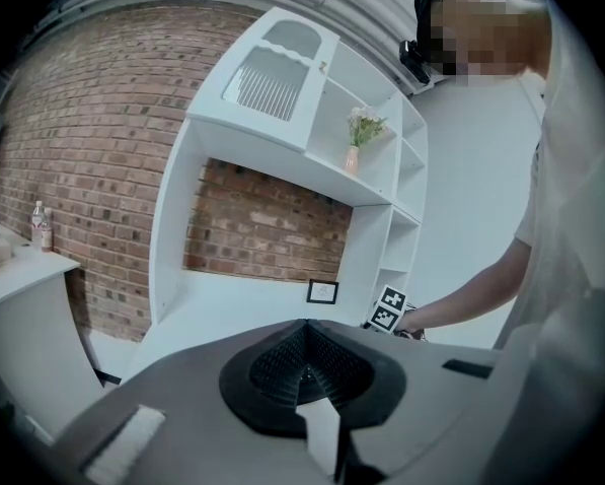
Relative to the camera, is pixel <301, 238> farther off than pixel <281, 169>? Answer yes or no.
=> Yes
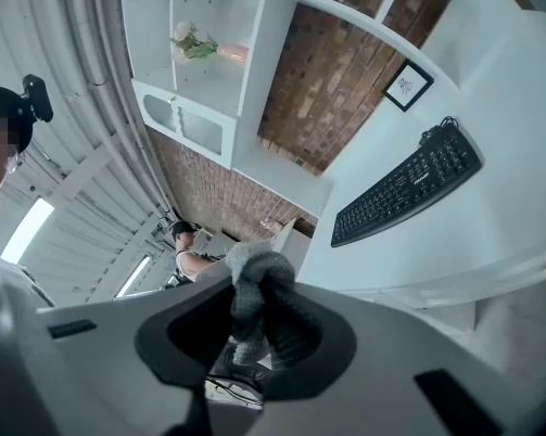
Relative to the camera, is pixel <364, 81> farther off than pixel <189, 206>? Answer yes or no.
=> No
